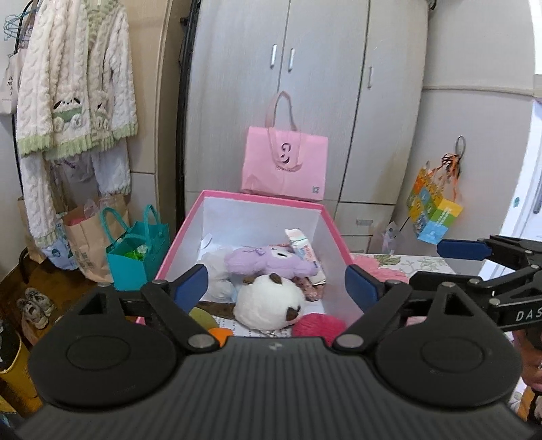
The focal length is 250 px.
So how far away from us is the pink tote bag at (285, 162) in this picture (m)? 0.942 m
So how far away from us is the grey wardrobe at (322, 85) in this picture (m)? 0.939 m
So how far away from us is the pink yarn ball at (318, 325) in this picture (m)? 0.267 m
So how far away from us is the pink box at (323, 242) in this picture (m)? 0.391 m
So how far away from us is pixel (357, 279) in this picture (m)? 0.123 m
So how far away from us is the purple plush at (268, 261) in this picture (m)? 0.308 m
